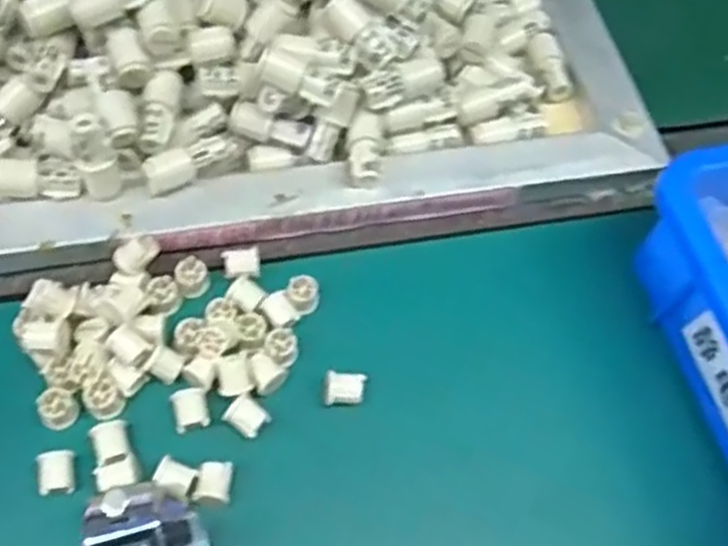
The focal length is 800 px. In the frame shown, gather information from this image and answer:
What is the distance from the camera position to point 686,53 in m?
0.54

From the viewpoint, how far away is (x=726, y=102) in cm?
52.2

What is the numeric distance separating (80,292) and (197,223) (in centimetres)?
6.6

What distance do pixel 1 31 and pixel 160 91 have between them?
3.31 inches

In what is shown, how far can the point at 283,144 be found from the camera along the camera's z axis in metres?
0.41

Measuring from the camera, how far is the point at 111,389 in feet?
1.19

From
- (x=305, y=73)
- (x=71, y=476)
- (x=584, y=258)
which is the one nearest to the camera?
(x=71, y=476)

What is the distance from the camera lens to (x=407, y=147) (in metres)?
0.44

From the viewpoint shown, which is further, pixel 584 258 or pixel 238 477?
pixel 584 258

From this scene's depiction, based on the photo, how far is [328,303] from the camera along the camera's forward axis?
405 millimetres

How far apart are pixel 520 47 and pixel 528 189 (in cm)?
10.3

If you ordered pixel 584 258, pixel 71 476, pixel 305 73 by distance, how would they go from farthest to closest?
1. pixel 584 258
2. pixel 305 73
3. pixel 71 476

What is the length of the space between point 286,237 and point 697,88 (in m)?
0.30

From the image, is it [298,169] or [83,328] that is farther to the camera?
[298,169]

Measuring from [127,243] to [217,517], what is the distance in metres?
0.14

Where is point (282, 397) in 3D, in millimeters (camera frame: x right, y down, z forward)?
(-39, 60, 380)

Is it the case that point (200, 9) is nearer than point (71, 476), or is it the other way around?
point (71, 476)

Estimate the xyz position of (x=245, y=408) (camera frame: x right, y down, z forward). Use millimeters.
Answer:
(-55, 63, 364)

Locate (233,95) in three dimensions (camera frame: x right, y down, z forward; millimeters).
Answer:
(-67, -91, 406)

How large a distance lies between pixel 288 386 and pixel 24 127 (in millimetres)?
190

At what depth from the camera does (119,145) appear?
38.1 centimetres

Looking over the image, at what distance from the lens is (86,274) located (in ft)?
1.30

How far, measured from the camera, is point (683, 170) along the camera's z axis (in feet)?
1.24
